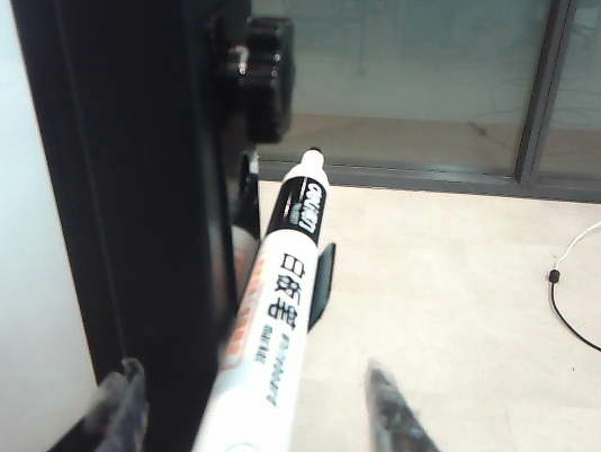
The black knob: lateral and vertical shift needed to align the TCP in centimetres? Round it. 0 cm right, 6 cm up
